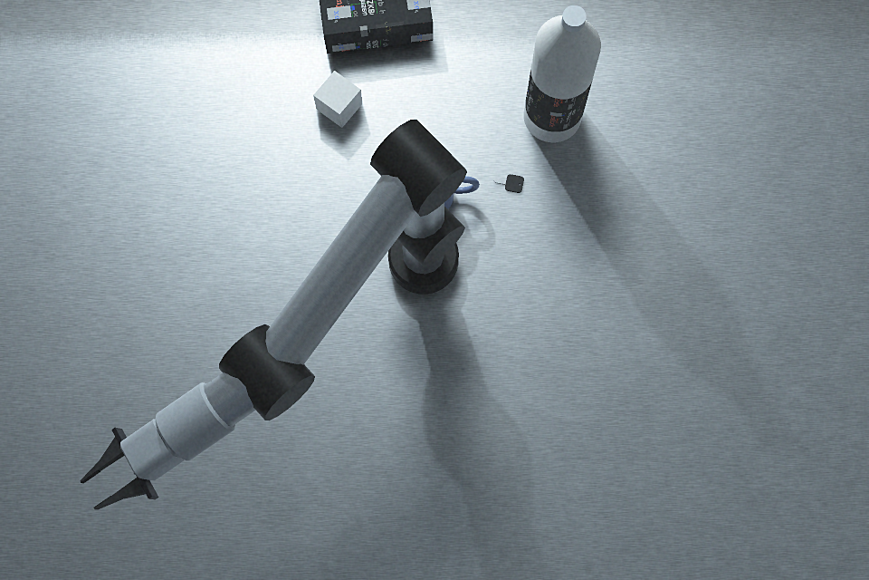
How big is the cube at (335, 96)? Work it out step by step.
Physical span ≈ 6.3 cm
Edges: (321, 85), (354, 112)
Span in pixels = sqrt((354 - 321)^2 + (112 - 85)^2) = 43 px
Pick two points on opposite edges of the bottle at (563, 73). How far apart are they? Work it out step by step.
Physical span ≈ 8.4 cm
Edges: (531, 67), (592, 79)
Span in pixels = sqrt((592 - 531)^2 + (79 - 67)^2) = 62 px
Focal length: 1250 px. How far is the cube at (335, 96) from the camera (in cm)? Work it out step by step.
Distance = focal length * physical span / span in pixels = 1250 * 6.3 / 43 = 183.1 cm
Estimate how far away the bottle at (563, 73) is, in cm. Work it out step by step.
Distance = focal length * physical span / span in pixels = 1250 * 8.4 / 62 = 169.4 cm
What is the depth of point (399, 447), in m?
1.760
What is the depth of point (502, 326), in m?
1.808
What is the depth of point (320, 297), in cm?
145.3
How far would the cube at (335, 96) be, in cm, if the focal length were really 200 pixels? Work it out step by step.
Distance = focal length * physical span / span in pixels = 200 * 6.3 / 43 = 29.3 cm
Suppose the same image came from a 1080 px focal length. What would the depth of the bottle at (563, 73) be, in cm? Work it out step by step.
Distance = focal length * physical span / span in pixels = 1080 * 8.4 / 62 = 146.3 cm
